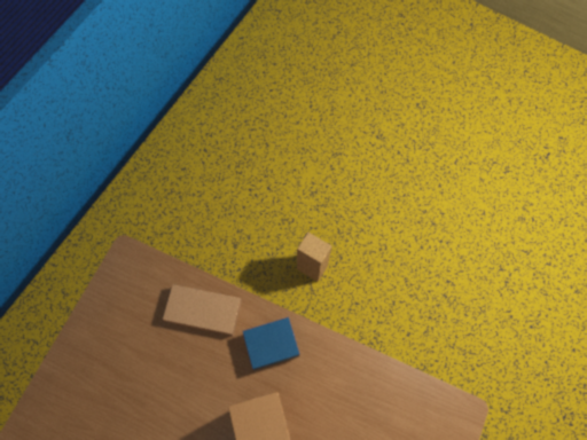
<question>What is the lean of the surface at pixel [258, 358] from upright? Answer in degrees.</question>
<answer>90 degrees</answer>
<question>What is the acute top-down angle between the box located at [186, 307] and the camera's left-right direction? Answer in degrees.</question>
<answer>12 degrees</answer>
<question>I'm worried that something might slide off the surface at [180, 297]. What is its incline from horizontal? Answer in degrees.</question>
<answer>0 degrees</answer>
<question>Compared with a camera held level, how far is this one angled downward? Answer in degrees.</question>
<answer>70 degrees</answer>
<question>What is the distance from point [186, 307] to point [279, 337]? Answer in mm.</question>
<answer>157 mm</answer>
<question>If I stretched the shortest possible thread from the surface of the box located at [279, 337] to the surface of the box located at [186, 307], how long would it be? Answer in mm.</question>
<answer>16 mm</answer>
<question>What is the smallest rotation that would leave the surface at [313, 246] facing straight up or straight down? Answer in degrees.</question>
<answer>0 degrees</answer>
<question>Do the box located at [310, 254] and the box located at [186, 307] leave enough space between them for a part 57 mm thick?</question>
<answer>Yes</answer>
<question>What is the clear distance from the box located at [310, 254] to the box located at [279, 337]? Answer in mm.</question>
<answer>79 mm</answer>
